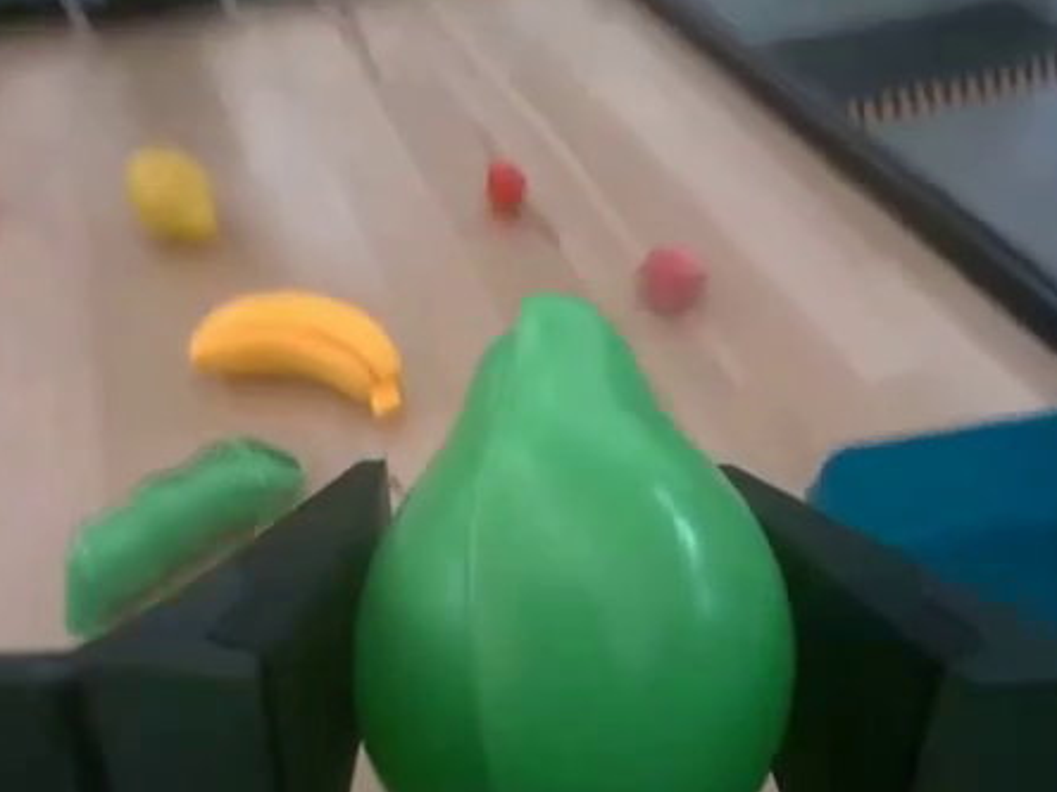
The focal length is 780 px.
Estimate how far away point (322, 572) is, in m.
0.070
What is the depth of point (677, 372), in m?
0.361
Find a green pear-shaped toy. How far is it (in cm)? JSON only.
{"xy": [574, 645], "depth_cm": 6.9}
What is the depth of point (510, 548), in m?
0.073
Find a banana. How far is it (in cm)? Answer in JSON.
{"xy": [284, 334], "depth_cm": 33.1}
